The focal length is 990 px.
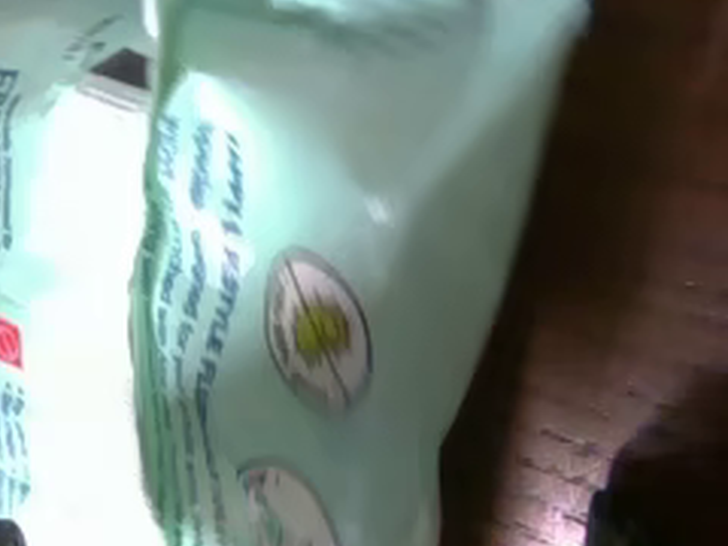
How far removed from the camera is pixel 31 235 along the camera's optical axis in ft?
0.325

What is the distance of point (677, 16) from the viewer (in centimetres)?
8.2

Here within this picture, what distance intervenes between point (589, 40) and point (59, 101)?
50 mm

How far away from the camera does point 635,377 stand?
92 millimetres

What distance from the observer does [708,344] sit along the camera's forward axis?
0.088 meters

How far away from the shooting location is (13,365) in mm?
106

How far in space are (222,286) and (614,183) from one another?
0.036 meters

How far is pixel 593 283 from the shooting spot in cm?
9.3

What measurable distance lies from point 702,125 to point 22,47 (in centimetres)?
6.4

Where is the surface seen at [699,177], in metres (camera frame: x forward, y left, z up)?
(0.085, -0.028, 0.008)

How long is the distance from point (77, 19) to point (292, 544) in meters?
0.054

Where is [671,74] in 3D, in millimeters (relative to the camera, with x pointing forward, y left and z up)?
(84, -26, 17)

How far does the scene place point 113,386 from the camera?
9.9 cm

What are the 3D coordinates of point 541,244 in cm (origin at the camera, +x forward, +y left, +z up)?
(9.5, -1.7, 0.3)

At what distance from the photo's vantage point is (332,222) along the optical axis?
7.6cm

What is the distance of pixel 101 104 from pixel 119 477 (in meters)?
0.039

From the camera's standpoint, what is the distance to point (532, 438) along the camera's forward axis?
10.0cm

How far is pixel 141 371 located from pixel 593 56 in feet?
0.164
